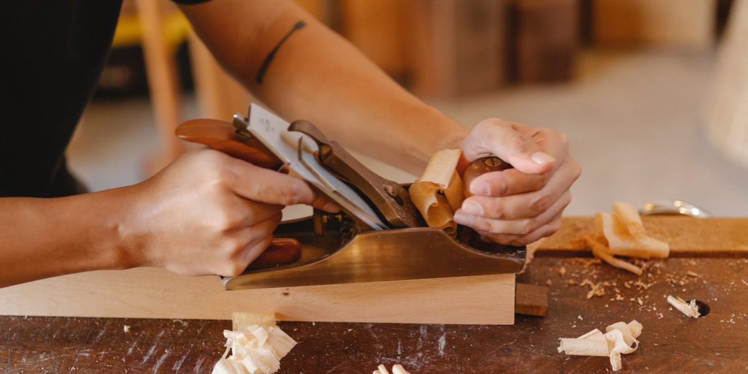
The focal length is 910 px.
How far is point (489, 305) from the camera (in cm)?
72.1
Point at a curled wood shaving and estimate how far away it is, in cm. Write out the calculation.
Pixel: (624, 238)
Edges: (594, 223), (666, 257)
Span in the image = √((666 - 594)² + (257 - 223)²) = 80 px
Physical span ≈ 7.0 cm
Distance = focal length · physical span / span in the image = 910 · 7.0 / 80 = 79.6 cm
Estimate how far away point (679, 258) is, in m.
0.799
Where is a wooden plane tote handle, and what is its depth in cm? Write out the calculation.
Pixel: (250, 154)
Edges: (210, 120), (293, 261)
Span in the image = √((293 - 210)² + (261 - 120)²) = 164 px
Physical span ≈ 12.0 cm
Distance = focal length · physical span / span in the image = 910 · 12.0 / 164 = 66.6 cm
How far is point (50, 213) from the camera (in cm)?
66.5
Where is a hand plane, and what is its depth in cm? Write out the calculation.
Pixel: (359, 220)
Edges: (176, 131), (517, 272)
Span in the image = √((517 - 176)² + (272 - 131)²) = 369 px
Physical span ≈ 28.2 cm
Distance = focal length · physical span / span in the image = 910 · 28.2 / 369 = 69.5 cm
